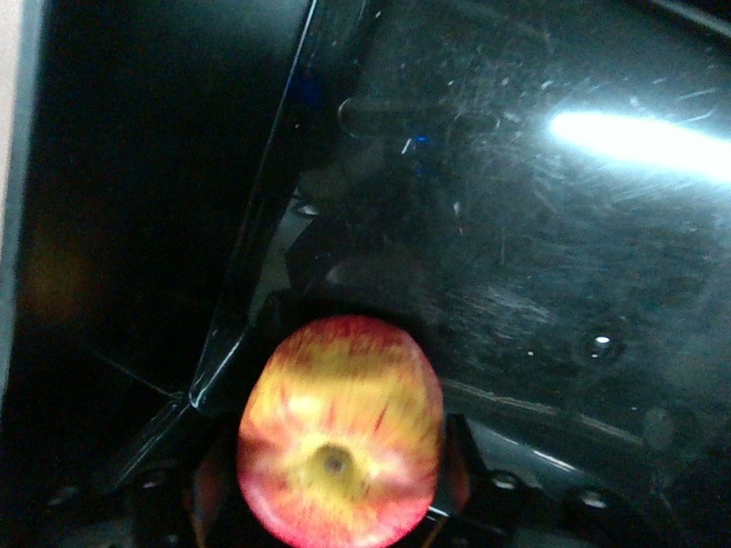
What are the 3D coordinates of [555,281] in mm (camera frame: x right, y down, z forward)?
(70, 1, 166)

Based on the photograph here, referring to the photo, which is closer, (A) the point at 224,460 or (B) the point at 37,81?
(B) the point at 37,81

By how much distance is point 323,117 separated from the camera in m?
0.16

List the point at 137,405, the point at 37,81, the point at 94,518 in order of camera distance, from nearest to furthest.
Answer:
the point at 37,81 → the point at 94,518 → the point at 137,405

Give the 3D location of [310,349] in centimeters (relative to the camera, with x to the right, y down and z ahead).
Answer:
(-1.9, 2.3, 14.1)

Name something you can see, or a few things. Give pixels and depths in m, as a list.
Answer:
- apple (339,448): 0.130 m
- glossy box floor (548,251): 0.163 m

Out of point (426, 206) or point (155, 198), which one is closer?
point (155, 198)

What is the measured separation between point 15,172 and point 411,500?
0.12m

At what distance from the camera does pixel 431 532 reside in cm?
19.9

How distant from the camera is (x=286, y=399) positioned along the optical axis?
12.9 centimetres

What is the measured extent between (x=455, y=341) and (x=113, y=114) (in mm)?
140

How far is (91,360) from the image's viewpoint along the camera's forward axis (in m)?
0.12

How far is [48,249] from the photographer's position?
8.4 centimetres

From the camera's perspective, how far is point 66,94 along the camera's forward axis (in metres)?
0.07

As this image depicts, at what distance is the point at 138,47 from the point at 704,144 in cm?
16.6

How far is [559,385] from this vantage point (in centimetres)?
18.1

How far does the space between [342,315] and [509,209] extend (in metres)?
0.07

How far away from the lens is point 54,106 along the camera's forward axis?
0.07m
